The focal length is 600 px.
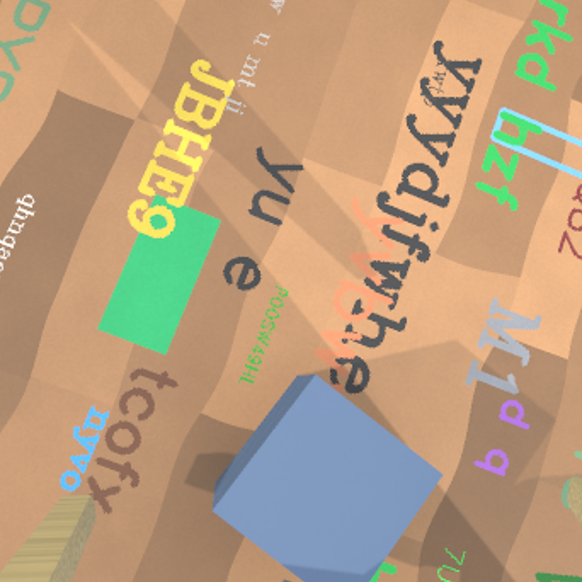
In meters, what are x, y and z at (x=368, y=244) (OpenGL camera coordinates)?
(0.022, 0.013, -0.171)

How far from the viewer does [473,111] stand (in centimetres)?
18.0

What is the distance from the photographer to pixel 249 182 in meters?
0.170

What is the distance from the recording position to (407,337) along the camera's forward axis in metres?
0.168

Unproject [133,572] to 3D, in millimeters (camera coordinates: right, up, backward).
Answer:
(-40, -71, -152)

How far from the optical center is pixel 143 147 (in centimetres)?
16.8

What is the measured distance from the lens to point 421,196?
0.174 meters

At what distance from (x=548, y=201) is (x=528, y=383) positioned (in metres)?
0.054

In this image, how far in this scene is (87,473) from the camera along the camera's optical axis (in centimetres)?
15.4

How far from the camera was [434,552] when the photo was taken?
16.0 cm

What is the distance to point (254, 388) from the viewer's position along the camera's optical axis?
0.530ft

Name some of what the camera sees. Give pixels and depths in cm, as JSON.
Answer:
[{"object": "block", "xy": [324, 489], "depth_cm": 12.5}]
